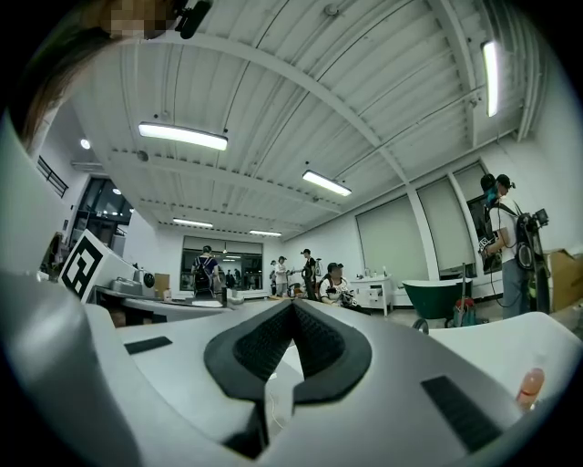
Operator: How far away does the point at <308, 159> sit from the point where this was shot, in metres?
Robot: The point at <308, 159> sits about 2.223 m away.
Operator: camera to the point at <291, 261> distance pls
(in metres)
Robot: Maybe 5.877 m.
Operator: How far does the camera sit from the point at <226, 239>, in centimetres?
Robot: Roughly 532.5 cm.
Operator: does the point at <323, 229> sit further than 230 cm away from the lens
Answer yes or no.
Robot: Yes
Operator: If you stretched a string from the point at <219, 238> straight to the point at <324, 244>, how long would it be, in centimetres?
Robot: They're about 414.2 cm apart.
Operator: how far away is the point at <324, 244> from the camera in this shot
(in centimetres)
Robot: Roughly 464.2 cm from the viewpoint.
